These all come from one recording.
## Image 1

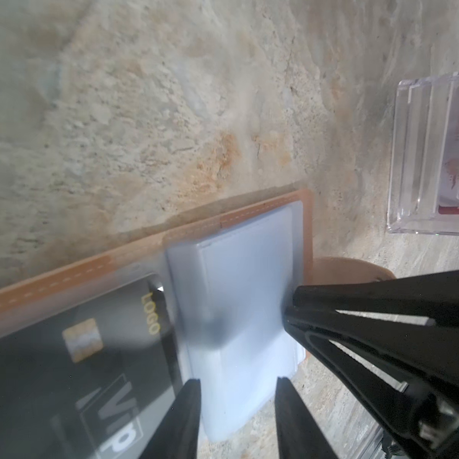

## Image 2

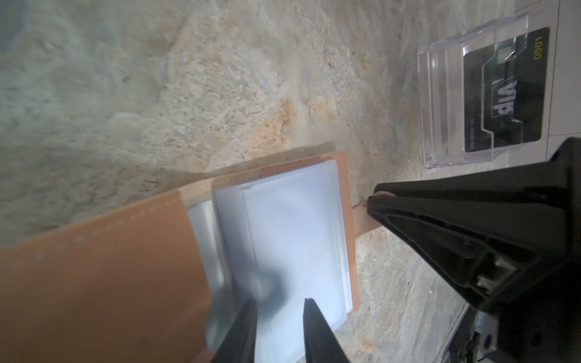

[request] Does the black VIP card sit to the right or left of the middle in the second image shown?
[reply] right
